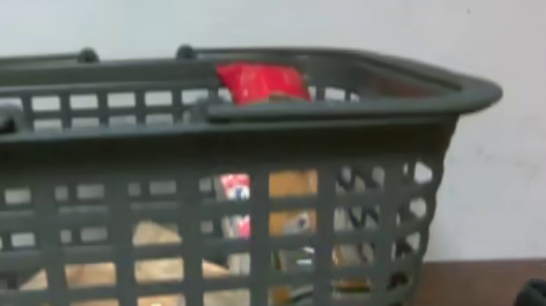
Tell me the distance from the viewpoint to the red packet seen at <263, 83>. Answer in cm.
47.7 cm
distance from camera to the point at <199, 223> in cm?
27.1 cm
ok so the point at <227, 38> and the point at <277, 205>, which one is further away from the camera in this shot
The point at <227, 38>
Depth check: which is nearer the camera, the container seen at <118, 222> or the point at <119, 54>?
The container seen at <118, 222>
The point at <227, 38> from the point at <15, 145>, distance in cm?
39.0 cm
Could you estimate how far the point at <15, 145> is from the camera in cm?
22.6 cm
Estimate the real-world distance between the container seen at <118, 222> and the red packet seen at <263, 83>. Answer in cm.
24.7 cm
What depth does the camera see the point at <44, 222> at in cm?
25.0 cm
